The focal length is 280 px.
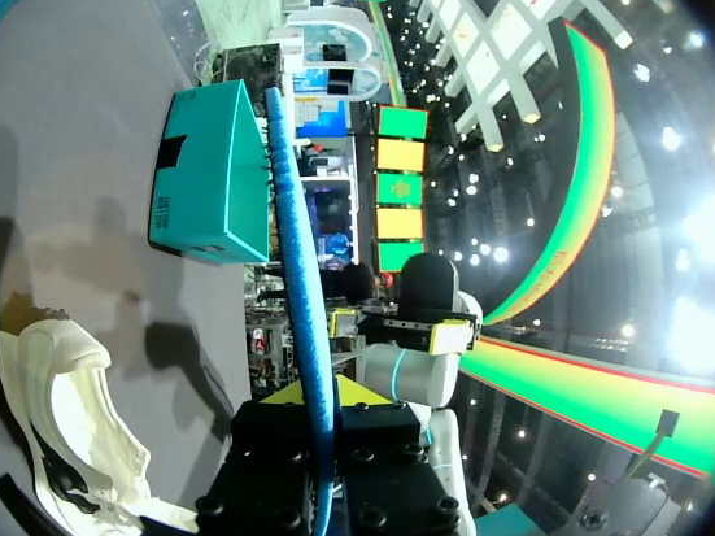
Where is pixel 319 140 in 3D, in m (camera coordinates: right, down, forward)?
(-0.856, -3.036, 6.019)

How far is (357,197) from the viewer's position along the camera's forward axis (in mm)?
6306

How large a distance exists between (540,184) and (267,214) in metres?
5.156

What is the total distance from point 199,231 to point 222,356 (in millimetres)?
449

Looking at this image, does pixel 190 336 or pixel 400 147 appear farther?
pixel 400 147

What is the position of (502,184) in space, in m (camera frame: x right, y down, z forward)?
(3.107, -1.772, 5.084)

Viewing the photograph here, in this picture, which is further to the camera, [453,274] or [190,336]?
[190,336]

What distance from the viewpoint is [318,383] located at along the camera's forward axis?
6.9 centimetres

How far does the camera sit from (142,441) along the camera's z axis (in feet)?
0.790

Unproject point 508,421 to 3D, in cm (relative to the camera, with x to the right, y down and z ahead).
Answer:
(324.3, 316.5, 450.1)

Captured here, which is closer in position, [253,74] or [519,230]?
[253,74]

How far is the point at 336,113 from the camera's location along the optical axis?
5.969 metres

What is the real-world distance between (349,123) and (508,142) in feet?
12.325

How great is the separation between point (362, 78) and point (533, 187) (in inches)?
169.28

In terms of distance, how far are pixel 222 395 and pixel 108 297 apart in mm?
488

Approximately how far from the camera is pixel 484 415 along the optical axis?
514.6 centimetres

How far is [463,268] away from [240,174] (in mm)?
6317

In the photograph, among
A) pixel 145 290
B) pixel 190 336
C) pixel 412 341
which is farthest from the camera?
pixel 190 336

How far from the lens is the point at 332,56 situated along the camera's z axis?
423.4 centimetres

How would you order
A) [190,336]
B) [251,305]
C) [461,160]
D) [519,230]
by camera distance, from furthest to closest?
[461,160] > [519,230] > [251,305] > [190,336]

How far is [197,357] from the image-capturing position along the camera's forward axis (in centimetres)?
50.4

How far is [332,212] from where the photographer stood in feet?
19.969

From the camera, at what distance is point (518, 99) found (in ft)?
12.653
